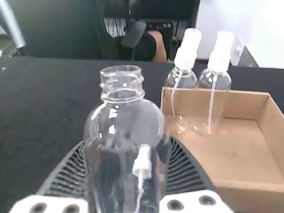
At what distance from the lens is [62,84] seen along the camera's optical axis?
1.244 feet

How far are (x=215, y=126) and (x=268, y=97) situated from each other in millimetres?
84

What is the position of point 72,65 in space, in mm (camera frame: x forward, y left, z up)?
(424, 140, 81)

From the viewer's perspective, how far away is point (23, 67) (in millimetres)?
429

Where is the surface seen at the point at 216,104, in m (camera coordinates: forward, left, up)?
(0.275, -0.105, -0.001)

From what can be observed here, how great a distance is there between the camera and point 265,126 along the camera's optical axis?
0.28 m

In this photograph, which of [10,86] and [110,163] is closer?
[110,163]

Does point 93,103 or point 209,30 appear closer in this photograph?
point 93,103

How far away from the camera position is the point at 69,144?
28.3 centimetres

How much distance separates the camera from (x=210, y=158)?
0.857ft

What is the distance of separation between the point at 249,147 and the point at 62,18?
0.69 meters

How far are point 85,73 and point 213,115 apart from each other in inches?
9.99

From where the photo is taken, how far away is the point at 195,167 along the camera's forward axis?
120mm

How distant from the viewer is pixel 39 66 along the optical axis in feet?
1.40

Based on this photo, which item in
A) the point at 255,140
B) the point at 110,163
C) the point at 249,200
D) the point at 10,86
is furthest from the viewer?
the point at 10,86

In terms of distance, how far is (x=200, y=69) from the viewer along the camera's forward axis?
42.4 cm

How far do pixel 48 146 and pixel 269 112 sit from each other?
1.019 ft
